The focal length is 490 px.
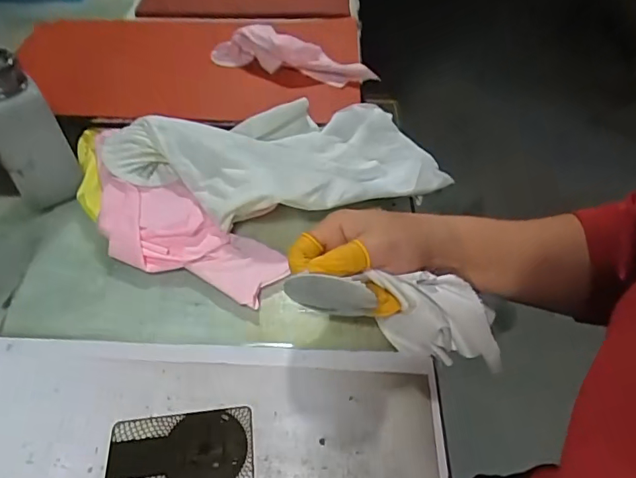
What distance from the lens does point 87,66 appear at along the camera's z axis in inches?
23.54

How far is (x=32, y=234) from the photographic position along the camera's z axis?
433mm

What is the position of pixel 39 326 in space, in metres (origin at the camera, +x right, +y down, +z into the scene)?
(-0.206, 0.065, 0.365)

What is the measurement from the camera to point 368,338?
1.194 ft

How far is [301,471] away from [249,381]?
0.068 m

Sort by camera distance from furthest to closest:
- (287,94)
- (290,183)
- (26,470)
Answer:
(287,94), (290,183), (26,470)

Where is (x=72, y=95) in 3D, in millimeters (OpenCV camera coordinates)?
(-325, -190, 651)

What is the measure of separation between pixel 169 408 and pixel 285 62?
376 millimetres

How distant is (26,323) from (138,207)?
122 mm

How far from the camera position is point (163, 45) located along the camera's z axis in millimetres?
503

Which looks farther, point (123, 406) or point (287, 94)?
point (287, 94)

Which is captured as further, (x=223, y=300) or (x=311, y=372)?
(x=223, y=300)

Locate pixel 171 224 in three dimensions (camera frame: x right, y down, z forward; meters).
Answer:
(-0.121, -0.012, 0.408)

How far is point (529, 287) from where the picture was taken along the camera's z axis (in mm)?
369

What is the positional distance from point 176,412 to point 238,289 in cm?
10.1

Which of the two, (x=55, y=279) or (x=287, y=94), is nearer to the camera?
(x=55, y=279)

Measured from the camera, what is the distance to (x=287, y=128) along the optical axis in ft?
1.536

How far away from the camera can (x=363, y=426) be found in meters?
0.310

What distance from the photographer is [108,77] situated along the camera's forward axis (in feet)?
1.953

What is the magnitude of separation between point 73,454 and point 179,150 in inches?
9.99

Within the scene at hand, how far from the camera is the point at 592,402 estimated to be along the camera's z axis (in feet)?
0.711

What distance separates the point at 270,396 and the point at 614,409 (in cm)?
19.8

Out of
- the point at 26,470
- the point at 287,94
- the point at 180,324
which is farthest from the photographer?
the point at 287,94
